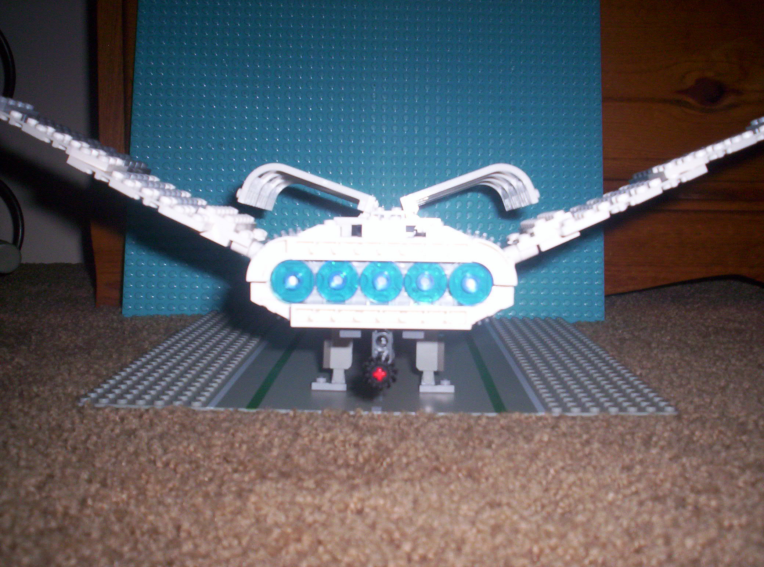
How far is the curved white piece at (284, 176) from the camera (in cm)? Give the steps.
Opposite edges: (236, 196), (376, 198)
Physical span ~ 6.8 cm
Apparent span = sqrt((376 - 236)**2 + (198 - 196)**2) = 140 px
Focal length ~ 810 px
Distance from the camera = focal length * physical span / apparent span = 810 * 6.8 / 140 = 39.3 cm
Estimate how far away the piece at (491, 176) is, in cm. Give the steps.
Opposite edges: (400, 198), (539, 193)
Physical span ~ 6.8 cm
Apparent span = sqrt((539 - 400)**2 + (198 - 193)**2) = 139 px
Distance from the camera = focal length * physical span / apparent span = 810 * 6.8 / 139 = 39.6 cm
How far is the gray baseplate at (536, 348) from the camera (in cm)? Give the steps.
Opposite edges: (82, 400), (675, 407)
Physical span ~ 34.1 cm
Apparent span = sqrt((675 - 82)**2 + (407 - 400)**2) = 593 px
Distance from the camera = focal length * physical span / apparent span = 810 * 34.1 / 593 = 46.6 cm
